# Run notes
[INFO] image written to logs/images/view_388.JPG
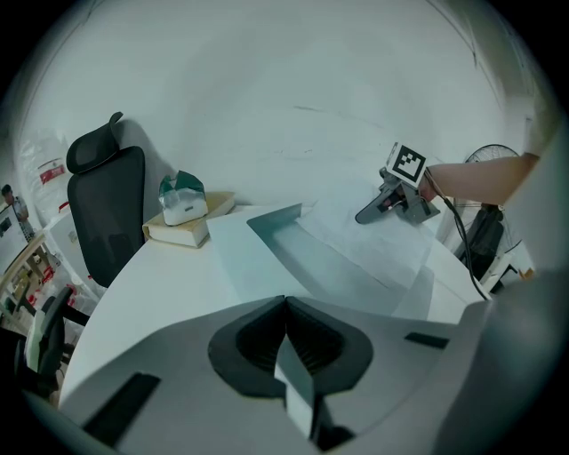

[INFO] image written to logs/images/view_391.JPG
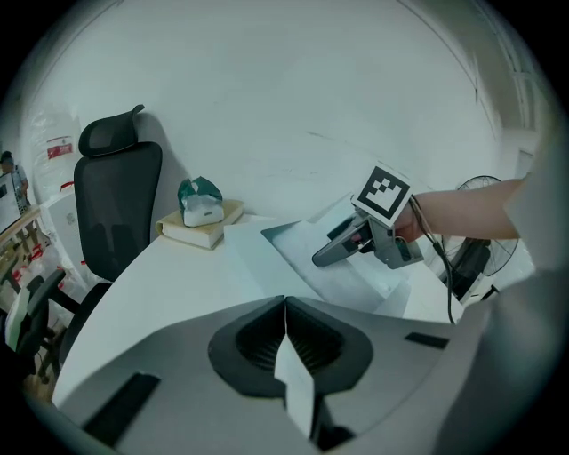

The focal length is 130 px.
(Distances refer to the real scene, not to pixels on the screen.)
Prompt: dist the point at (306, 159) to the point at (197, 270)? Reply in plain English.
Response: Straight-line distance, the point at (306, 159) to the point at (197, 270): 46.7 cm.

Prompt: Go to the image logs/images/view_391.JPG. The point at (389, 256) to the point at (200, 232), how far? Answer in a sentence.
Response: Going straight from the point at (389, 256) to the point at (200, 232) covers 36.3 cm.

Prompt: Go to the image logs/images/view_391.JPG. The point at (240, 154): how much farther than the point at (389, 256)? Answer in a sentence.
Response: Depth-wise, the point at (240, 154) exceeds the point at (389, 256) by 23.5 cm.

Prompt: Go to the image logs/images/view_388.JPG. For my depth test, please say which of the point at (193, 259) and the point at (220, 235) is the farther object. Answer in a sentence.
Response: Between the point at (193, 259) and the point at (220, 235), the more distant from the lens is the point at (193, 259).

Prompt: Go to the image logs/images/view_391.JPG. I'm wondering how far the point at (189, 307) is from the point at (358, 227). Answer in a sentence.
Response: The real-world distance between the point at (358, 227) and the point at (189, 307) is approximately 29.1 cm.

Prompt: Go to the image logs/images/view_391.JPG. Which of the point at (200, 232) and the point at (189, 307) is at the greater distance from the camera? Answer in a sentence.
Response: As for the point at (200, 232) and the point at (189, 307), the farther away is the point at (200, 232).

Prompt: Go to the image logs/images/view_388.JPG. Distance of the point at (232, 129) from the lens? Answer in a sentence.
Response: The camera depth at the point at (232, 129) is 34.5 cm.

